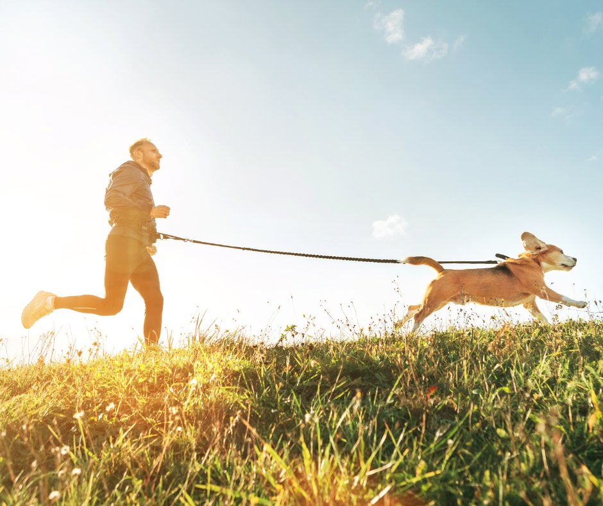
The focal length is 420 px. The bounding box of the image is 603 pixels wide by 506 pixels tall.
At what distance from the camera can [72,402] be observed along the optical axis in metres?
3.73

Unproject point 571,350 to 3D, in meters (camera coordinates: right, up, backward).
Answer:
(2.51, -0.90, -3.88)

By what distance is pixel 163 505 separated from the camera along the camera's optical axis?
2287 mm

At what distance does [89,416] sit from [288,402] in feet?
5.67

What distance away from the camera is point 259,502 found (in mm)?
2004

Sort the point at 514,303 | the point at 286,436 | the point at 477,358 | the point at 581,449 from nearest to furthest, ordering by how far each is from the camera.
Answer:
the point at 581,449 < the point at 286,436 < the point at 477,358 < the point at 514,303

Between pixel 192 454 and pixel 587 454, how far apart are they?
226cm

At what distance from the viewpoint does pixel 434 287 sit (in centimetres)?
627

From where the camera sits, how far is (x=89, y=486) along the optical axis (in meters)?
2.04

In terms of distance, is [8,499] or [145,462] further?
[145,462]

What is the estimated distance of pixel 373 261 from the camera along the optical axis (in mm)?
5820

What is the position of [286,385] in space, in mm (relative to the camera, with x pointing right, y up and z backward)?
(-123, -1079, -3408)

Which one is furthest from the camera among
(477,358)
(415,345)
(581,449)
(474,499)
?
(415,345)

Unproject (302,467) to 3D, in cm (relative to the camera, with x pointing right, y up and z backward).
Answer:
(0, -106, -206)

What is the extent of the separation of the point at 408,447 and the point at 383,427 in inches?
10.2

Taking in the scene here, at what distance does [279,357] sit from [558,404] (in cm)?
246

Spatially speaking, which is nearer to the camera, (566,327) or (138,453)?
(138,453)

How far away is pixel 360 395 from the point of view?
2.29 meters

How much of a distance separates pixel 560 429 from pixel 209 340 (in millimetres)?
3663

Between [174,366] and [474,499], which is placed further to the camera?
[174,366]

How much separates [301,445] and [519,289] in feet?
17.2

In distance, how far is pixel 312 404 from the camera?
3016 millimetres

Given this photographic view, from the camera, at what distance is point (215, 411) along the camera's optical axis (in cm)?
303
